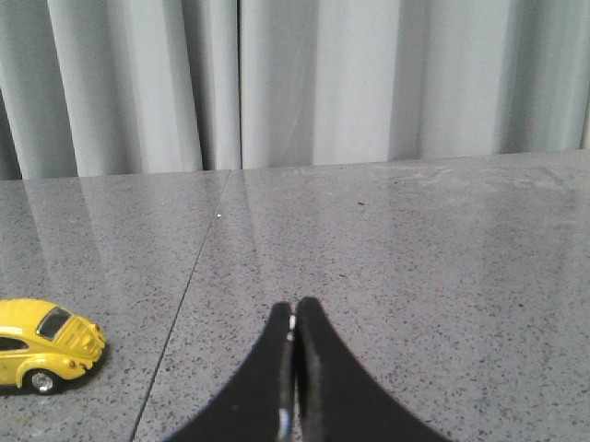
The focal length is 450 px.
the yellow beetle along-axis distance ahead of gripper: 4.2 inches.
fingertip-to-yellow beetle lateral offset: Left: 5.3 inches.
